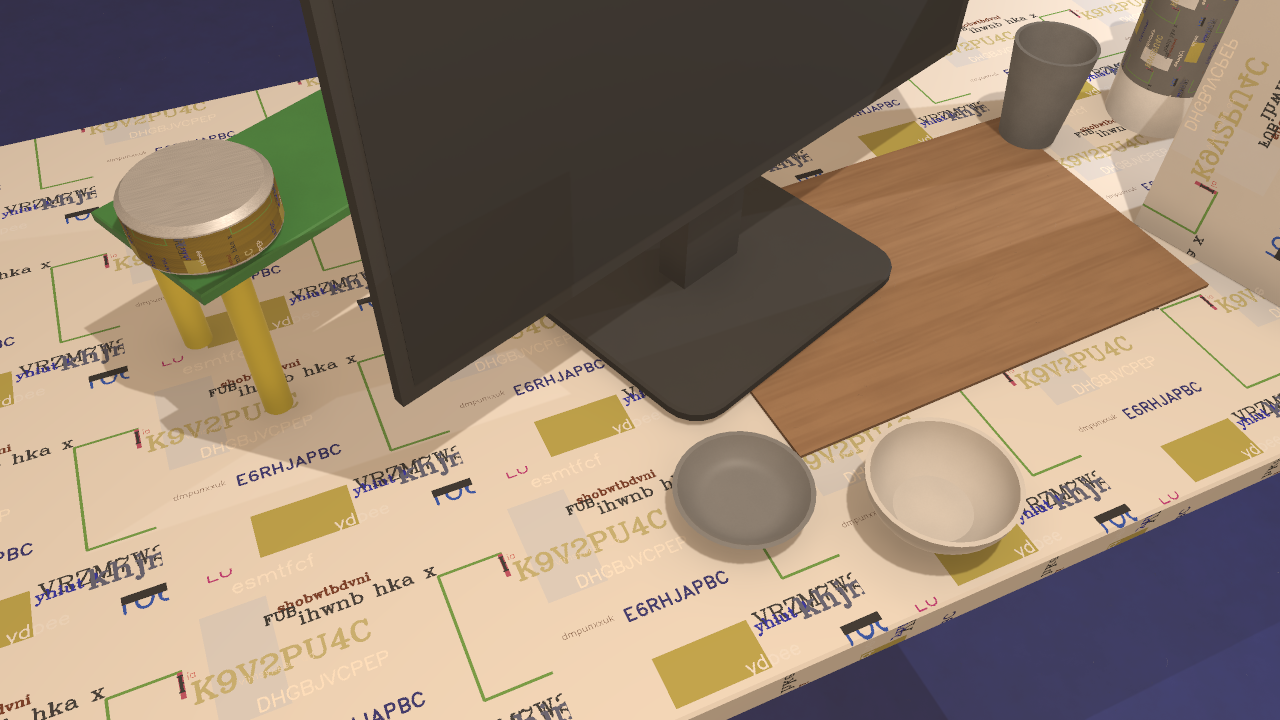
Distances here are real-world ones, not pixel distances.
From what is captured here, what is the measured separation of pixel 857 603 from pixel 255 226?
0.393 meters

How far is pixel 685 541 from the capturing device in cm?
61.8

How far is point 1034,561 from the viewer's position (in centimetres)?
61.3

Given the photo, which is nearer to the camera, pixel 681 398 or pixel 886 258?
pixel 681 398

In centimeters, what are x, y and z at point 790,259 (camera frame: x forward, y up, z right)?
(76.3, 7.2, 10.8)

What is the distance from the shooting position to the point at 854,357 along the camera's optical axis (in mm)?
714

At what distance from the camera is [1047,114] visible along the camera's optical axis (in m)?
0.843

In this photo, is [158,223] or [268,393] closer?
[158,223]

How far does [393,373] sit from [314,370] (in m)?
0.172

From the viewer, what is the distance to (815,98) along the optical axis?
0.705 m

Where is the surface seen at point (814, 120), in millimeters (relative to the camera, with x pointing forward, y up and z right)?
(720, 163, 119)

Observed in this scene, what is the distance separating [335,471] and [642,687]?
23.2 centimetres

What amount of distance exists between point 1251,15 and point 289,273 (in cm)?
66.8

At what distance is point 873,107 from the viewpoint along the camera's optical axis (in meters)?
0.915

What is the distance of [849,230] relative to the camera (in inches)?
30.95

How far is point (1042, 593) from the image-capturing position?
1.388m

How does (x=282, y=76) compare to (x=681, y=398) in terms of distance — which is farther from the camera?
(x=282, y=76)
